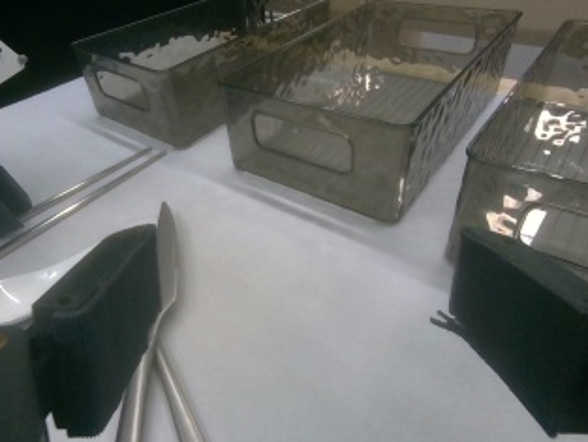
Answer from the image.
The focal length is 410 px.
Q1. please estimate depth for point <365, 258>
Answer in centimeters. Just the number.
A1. 26.6

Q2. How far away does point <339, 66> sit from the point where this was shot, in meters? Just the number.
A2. 0.444

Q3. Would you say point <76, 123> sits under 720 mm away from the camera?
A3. Yes.

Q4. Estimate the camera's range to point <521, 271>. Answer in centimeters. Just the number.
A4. 7.8

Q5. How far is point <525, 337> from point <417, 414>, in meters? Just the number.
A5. 0.133

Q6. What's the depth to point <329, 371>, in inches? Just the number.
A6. 8.2

